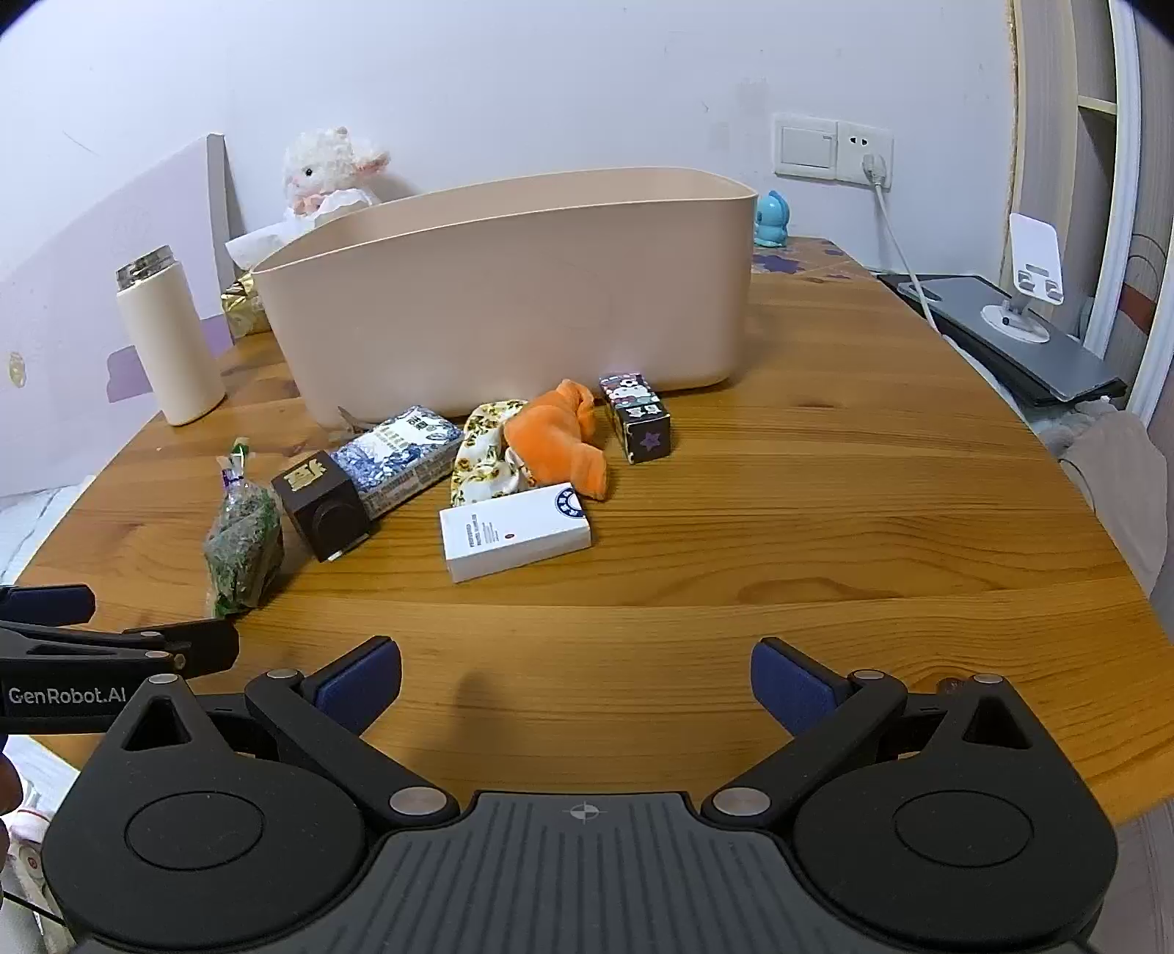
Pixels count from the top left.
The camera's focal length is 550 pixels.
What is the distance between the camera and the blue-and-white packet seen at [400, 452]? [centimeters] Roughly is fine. 25 centimeters.
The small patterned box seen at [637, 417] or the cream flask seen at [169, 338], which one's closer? That's the small patterned box.
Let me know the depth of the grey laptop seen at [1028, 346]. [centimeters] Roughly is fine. Approximately 45 centimeters.
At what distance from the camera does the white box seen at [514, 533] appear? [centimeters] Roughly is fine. Depth: 21 centimeters.
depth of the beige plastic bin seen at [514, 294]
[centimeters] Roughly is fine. Maybe 25 centimeters.
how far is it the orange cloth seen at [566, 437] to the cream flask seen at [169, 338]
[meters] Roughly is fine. Around 0.35 meters.
